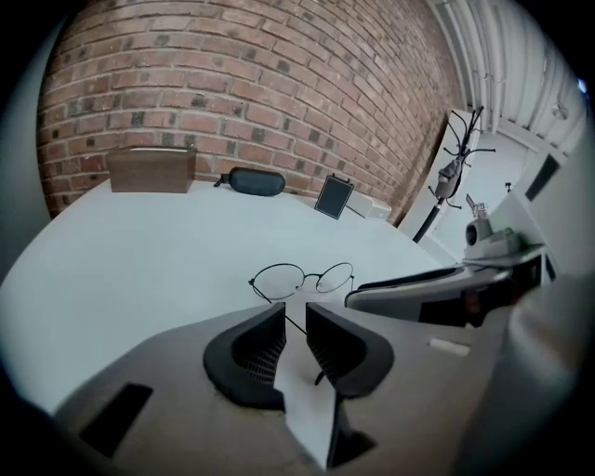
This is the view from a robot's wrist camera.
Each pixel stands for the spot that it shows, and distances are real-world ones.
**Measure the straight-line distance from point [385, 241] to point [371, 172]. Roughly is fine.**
44 cm.

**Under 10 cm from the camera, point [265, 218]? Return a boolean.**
False

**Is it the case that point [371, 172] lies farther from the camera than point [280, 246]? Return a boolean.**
True

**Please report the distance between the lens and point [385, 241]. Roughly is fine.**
45 cm.

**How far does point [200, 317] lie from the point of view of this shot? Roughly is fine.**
11 cm.

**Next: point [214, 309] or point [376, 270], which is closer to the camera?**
Point [214, 309].

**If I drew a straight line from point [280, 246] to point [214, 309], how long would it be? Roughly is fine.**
14 cm.

